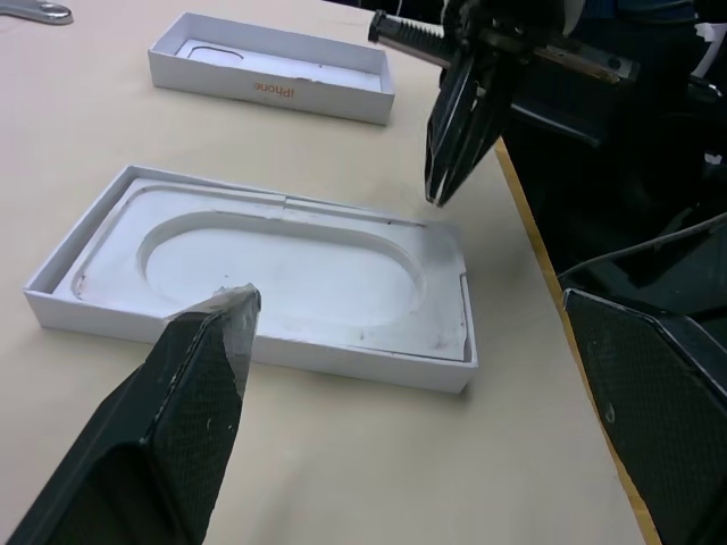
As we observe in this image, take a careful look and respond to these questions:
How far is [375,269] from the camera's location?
0.231 m

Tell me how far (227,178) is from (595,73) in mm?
195

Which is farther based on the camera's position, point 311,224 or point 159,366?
point 311,224

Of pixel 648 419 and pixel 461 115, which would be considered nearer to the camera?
pixel 648 419

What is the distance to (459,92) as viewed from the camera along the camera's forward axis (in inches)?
7.61

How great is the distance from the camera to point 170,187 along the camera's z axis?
231 millimetres

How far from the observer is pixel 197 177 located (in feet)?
0.759

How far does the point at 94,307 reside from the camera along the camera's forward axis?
0.554 feet

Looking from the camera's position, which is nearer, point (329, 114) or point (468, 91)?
point (468, 91)

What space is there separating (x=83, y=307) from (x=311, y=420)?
0.318 ft

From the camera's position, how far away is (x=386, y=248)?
238 mm

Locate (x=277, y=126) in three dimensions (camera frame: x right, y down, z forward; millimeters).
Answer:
(-60, -104, 315)

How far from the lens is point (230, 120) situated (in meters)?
0.307

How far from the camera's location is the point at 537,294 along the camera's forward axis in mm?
252

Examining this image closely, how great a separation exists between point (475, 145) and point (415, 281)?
0.238ft

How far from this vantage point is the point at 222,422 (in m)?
0.078

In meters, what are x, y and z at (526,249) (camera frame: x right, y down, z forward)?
(0.103, -0.016, 0.282)

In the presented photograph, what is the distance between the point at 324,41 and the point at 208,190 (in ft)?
0.799

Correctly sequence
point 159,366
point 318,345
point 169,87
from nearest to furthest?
point 159,366 → point 318,345 → point 169,87

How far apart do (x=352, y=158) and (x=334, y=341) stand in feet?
0.530

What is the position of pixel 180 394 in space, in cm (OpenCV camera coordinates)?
(-2.5, 1.7, 6.2)

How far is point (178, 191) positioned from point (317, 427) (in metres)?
0.143

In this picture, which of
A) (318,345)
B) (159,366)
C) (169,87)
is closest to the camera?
(159,366)
